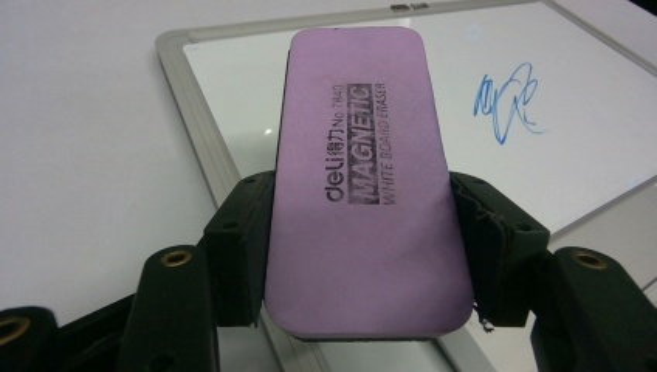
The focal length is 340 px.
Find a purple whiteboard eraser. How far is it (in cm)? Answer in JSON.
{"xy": [368, 275], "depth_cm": 7.7}
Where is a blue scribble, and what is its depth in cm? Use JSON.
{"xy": [518, 87], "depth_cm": 28.6}
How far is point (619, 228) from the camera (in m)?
0.211
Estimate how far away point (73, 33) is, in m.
0.244
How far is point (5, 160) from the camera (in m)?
0.175
